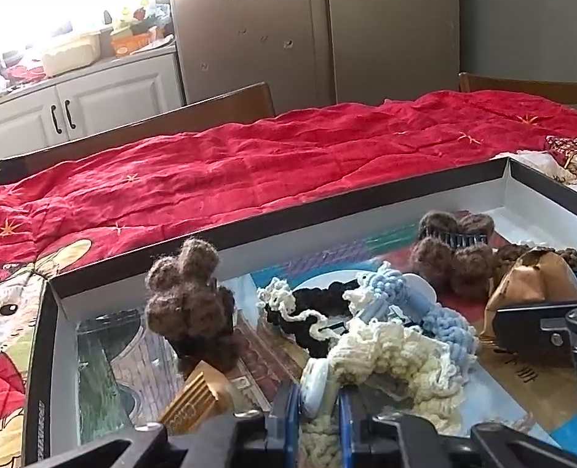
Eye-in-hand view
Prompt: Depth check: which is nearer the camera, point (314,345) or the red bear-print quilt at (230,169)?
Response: point (314,345)

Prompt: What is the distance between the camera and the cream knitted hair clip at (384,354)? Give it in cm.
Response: 15.6

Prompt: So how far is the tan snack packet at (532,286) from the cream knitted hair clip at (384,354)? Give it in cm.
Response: 6.8

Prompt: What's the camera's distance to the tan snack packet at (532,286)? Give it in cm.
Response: 16.4

